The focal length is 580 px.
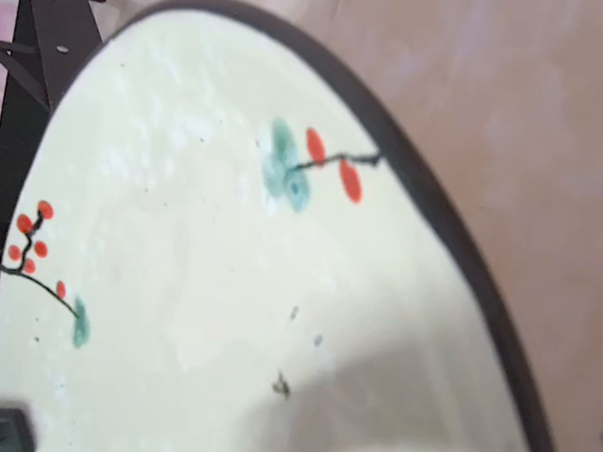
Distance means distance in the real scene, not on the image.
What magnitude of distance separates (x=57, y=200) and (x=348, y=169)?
0.400 ft

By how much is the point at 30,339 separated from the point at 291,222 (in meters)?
0.135

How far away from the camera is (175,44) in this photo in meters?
0.113

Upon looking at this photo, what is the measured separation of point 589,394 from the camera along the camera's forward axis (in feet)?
0.460

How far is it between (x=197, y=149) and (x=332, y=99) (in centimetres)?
4.9

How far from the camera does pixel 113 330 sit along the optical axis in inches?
6.32

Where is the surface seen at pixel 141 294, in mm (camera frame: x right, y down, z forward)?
(-41, 17, 151)

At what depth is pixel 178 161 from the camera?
0.420 ft

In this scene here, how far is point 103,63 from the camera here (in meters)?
0.138

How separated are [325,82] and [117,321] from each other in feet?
0.344

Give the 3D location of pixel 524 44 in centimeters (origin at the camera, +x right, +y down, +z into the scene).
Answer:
(6.3, -4.8, 16.4)

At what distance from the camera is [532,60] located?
16.1cm

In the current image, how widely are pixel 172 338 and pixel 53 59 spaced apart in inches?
13.65

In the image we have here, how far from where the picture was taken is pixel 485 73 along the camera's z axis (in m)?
0.175

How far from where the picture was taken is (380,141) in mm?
71

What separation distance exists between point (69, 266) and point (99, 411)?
0.040 meters

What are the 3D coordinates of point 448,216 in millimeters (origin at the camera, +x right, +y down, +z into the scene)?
(17, -1, 67)

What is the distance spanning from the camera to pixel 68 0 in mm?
508
